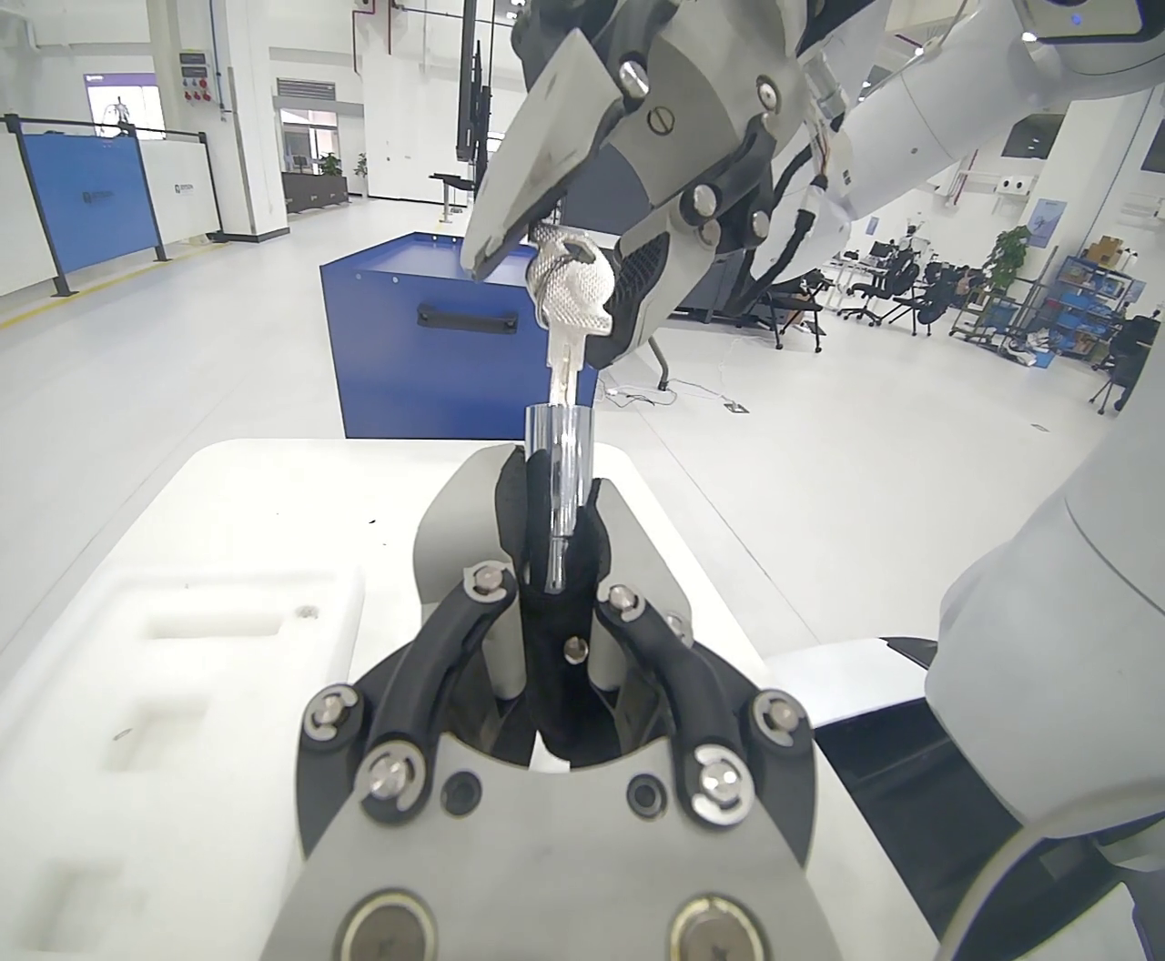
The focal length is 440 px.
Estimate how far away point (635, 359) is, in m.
3.119
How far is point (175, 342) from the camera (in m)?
2.360
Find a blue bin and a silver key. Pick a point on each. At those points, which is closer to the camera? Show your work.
Blue bin: at (426, 348), depth ≈ 64.0 cm
Silver key: at (570, 290), depth ≈ 11.1 cm
Comparison: 11.1 < 64.0
Closer to the camera: silver key
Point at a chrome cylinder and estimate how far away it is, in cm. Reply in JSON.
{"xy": [561, 444], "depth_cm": 11.4}
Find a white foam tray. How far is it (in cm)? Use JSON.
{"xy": [136, 655], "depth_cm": 28.7}
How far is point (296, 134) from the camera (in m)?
5.463
